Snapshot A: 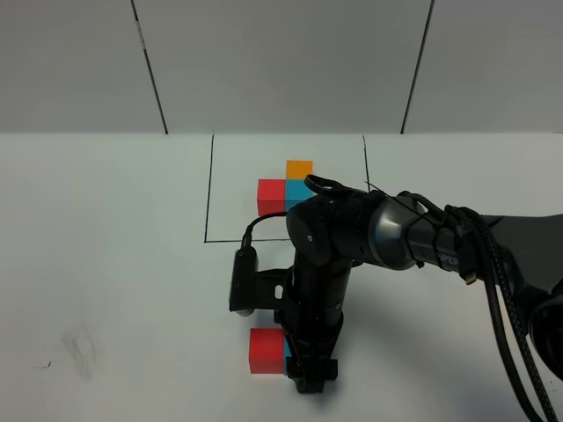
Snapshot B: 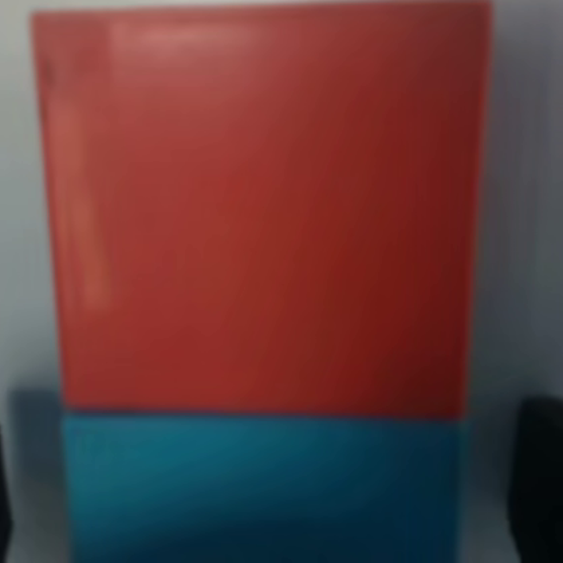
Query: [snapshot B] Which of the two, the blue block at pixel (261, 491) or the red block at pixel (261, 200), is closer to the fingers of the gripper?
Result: Measured against the blue block at pixel (261, 491) and the red block at pixel (261, 200), the gripper tips sit closer to the blue block.
